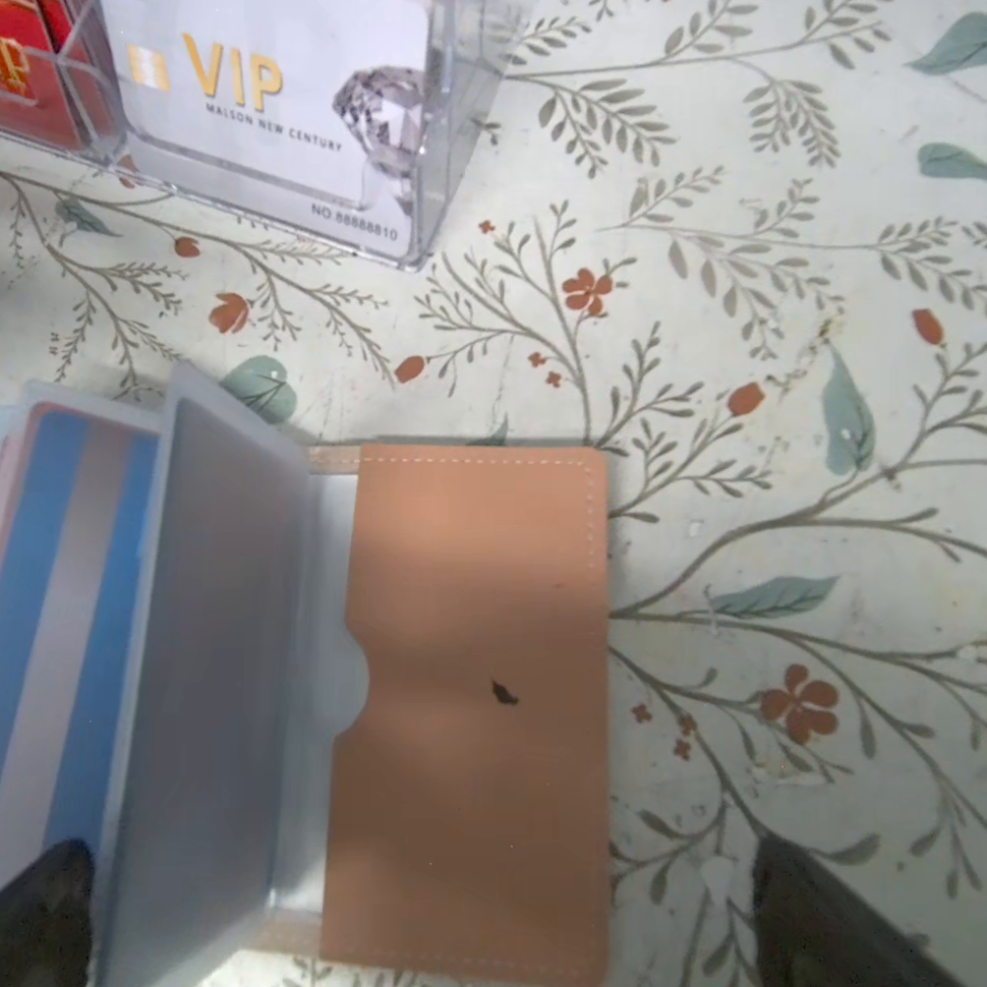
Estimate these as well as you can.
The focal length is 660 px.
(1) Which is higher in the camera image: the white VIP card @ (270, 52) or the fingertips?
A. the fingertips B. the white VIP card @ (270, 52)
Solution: B
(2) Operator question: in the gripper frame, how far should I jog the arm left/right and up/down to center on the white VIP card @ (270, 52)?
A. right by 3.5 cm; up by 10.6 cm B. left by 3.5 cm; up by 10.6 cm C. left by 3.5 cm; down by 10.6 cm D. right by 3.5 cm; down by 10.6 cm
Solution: B
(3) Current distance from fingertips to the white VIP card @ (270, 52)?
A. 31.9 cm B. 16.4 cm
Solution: B
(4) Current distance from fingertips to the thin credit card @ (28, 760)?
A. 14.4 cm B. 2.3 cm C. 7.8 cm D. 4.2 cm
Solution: C
